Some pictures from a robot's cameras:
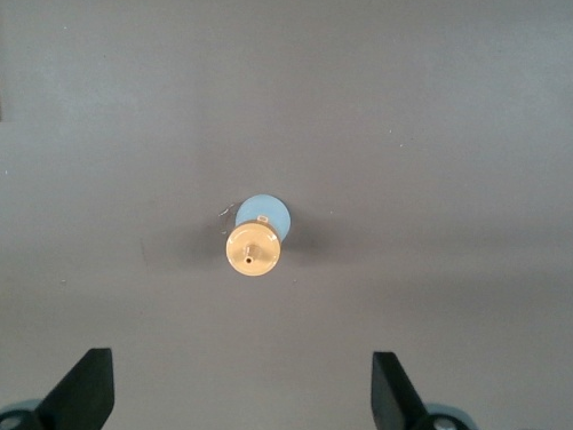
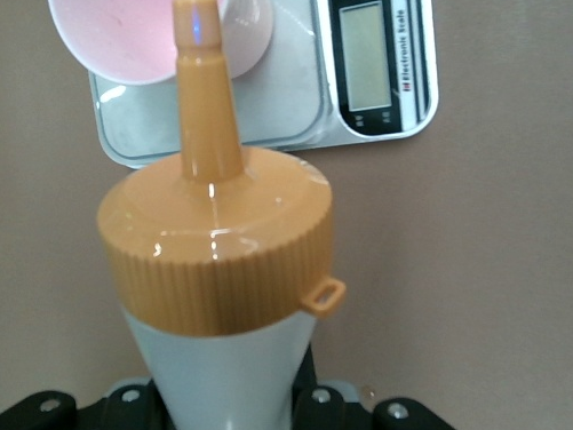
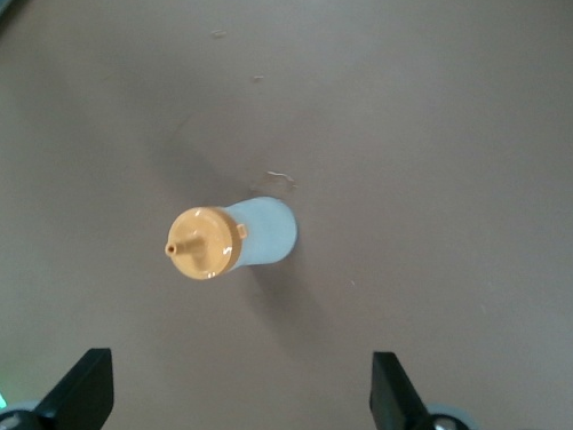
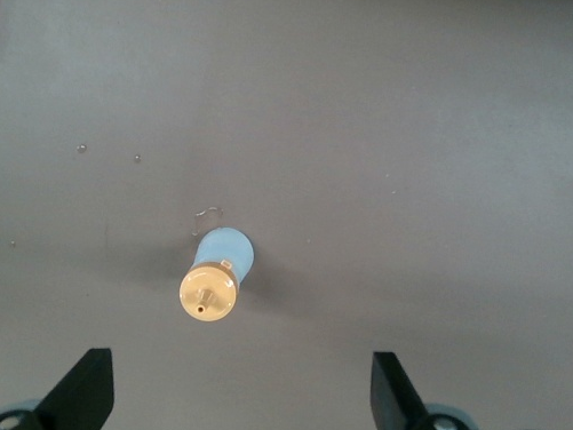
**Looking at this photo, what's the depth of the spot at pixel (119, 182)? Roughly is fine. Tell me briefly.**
The depth is 22 inches.

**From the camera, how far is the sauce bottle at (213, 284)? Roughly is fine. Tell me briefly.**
16 inches from the camera.

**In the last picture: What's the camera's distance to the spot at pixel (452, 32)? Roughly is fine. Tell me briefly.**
The depth is 21 inches.

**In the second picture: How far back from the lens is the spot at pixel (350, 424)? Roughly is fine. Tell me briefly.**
Estimated at 4 inches.

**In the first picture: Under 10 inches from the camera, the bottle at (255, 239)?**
No.

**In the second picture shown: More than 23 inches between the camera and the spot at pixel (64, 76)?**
No.

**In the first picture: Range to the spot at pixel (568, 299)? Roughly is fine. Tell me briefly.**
24 inches from the camera.

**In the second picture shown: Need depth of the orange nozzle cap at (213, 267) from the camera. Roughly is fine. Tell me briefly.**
Estimated at 3 inches.

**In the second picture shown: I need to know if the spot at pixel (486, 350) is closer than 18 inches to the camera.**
Yes.

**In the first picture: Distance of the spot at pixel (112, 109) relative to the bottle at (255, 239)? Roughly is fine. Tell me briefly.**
Approximately 11 inches.

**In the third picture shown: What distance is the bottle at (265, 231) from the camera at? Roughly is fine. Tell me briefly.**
Around 15 inches.

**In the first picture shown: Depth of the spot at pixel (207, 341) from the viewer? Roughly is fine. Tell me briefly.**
Looks like 24 inches.

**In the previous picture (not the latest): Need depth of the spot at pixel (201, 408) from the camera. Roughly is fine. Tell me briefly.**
About 20 inches from the camera.

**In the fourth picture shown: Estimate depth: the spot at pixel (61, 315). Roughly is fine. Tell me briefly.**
Somewhere near 23 inches.

